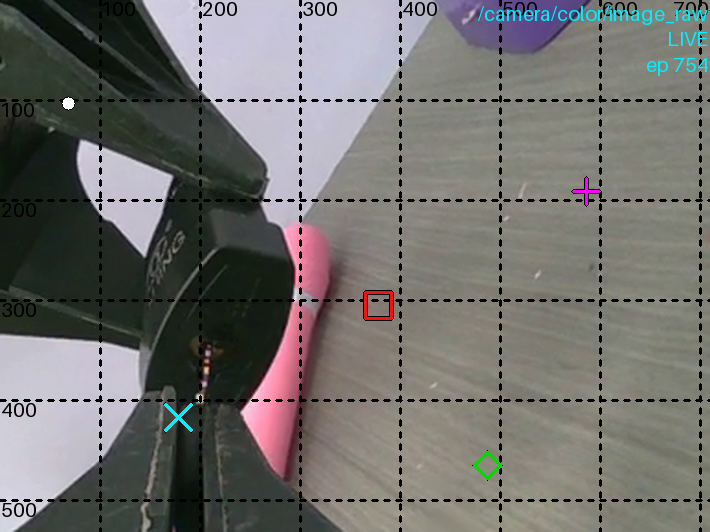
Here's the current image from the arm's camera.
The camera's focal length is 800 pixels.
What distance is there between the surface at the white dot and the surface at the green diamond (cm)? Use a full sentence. From the surface at the white dot to the surface at the green diamond it is 24.6 centimetres.
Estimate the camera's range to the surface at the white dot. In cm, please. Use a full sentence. By my estimate, the surface at the white dot is 18.6 centimetres from the camera.
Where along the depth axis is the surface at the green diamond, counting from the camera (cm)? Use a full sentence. The distance between the lens and the surface at the green diamond is 35.5 centimetres.
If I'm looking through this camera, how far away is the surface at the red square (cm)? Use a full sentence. In camera coordinates, the surface at the red square has a depth of 50.0 centimetres.
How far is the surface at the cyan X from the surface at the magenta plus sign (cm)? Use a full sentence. The surface at the cyan X and the surface at the magenta plus sign sit about 32.2 centimetres from each other.
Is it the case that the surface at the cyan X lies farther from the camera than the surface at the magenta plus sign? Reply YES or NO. NO
